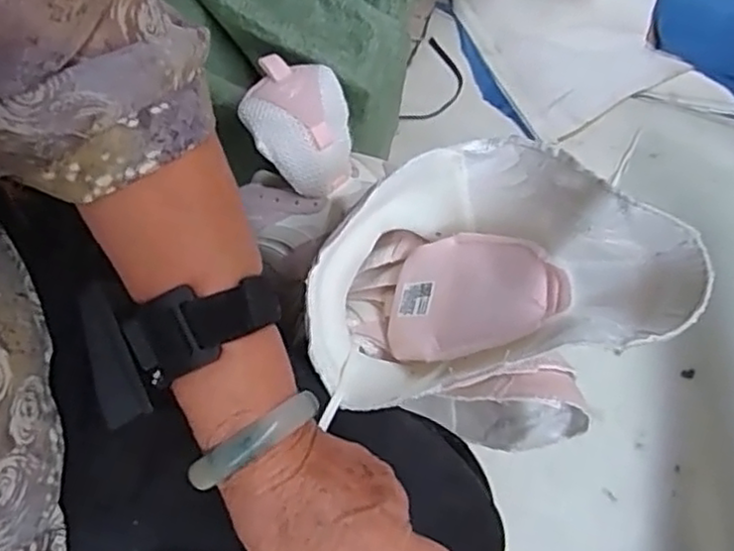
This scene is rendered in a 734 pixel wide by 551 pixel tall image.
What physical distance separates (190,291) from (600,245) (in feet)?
0.73

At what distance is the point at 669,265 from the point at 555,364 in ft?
0.36

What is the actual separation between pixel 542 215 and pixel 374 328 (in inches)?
5.33

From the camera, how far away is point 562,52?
1.03 metres

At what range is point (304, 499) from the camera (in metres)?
0.29

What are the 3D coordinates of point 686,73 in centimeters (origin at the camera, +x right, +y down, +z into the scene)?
(48.0, -30.3, 106.5)

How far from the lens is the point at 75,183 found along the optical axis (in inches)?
11.13

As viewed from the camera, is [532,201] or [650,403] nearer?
[532,201]

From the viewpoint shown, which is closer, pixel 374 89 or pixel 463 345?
pixel 463 345

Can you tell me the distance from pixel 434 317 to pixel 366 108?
28.2cm

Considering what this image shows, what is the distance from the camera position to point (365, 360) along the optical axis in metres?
0.44

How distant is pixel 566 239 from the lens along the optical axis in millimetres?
393

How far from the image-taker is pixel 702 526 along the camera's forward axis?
726 mm

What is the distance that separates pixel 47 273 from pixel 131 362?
0.08 metres

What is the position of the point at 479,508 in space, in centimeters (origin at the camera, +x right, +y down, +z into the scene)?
(6.7, 13.8, 41.3)

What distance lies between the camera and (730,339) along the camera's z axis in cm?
78.9

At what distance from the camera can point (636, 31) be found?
1.08 m

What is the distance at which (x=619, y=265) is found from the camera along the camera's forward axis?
386 mm

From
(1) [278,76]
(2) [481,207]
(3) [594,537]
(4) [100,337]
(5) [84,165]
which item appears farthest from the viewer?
(3) [594,537]

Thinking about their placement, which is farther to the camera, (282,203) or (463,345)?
(282,203)

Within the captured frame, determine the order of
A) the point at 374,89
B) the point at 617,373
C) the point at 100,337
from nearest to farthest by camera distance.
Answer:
the point at 100,337
the point at 374,89
the point at 617,373

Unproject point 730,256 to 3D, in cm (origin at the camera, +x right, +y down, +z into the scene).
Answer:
(43.5, -2.3, 85.2)

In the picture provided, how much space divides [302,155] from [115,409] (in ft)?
0.85
